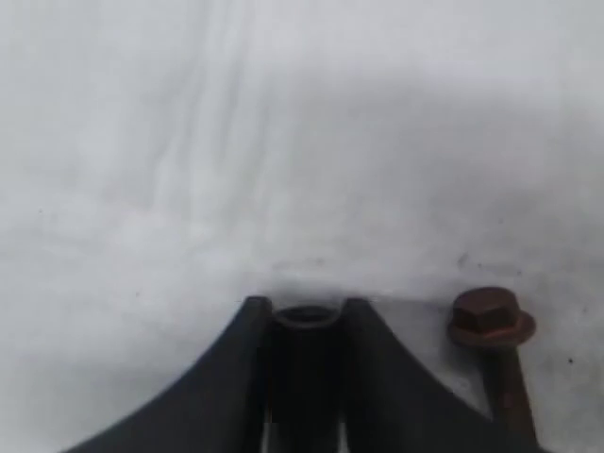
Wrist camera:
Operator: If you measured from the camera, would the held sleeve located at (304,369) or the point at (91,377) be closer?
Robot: held sleeve located at (304,369)
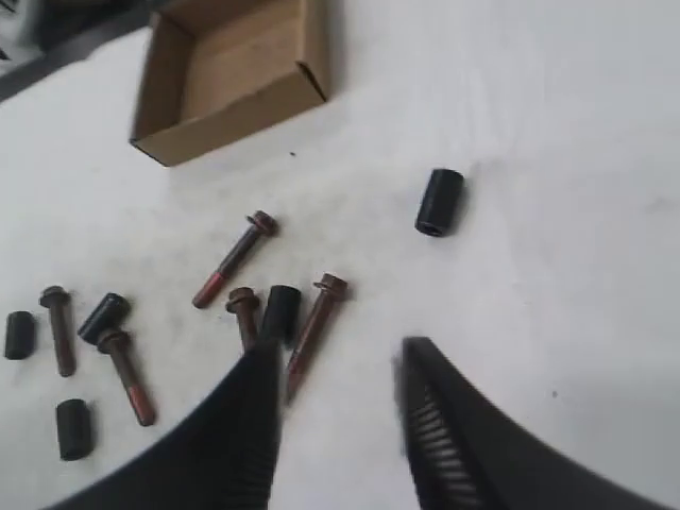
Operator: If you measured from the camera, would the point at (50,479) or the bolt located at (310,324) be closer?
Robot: bolt located at (310,324)
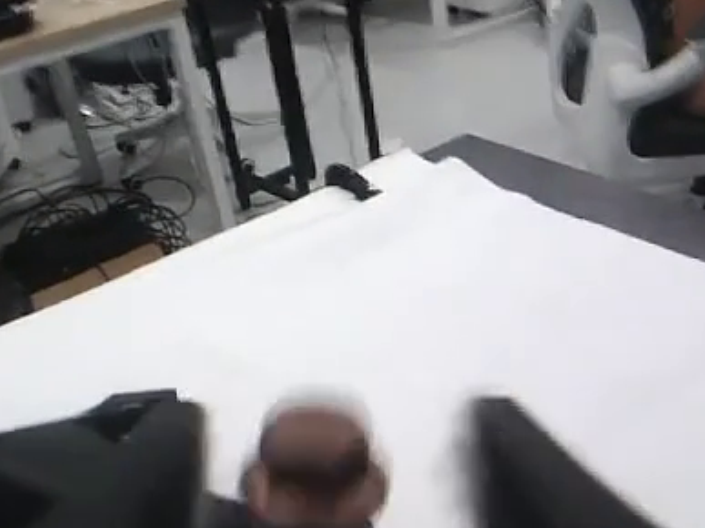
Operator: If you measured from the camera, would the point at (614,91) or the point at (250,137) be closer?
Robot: point at (614,91)
